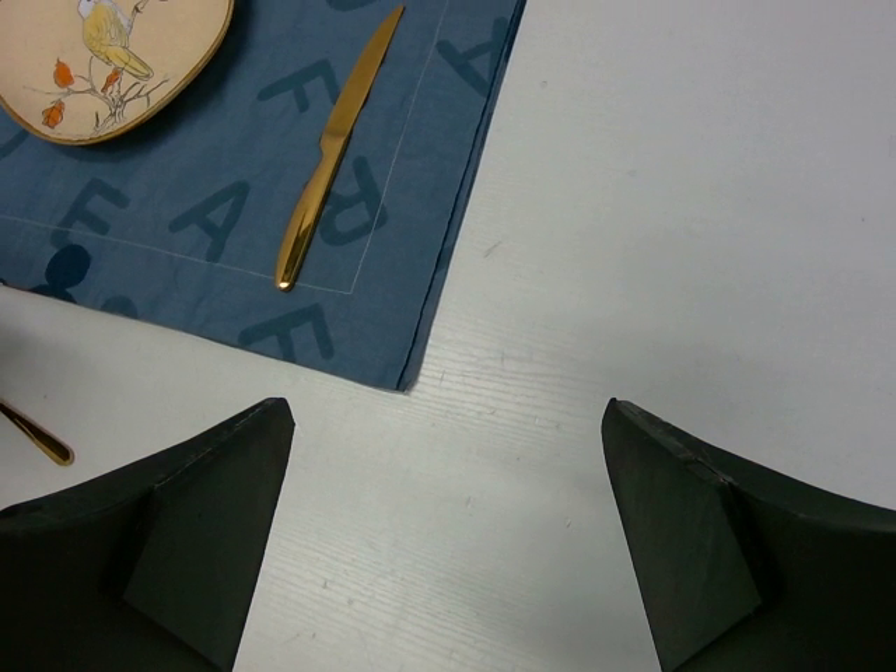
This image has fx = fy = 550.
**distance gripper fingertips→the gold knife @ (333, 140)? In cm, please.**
27.2 centimetres, roughly.

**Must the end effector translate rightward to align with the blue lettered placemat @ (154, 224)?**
nope

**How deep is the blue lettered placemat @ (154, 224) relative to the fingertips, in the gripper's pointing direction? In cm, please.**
Roughly 21.8 centimetres.

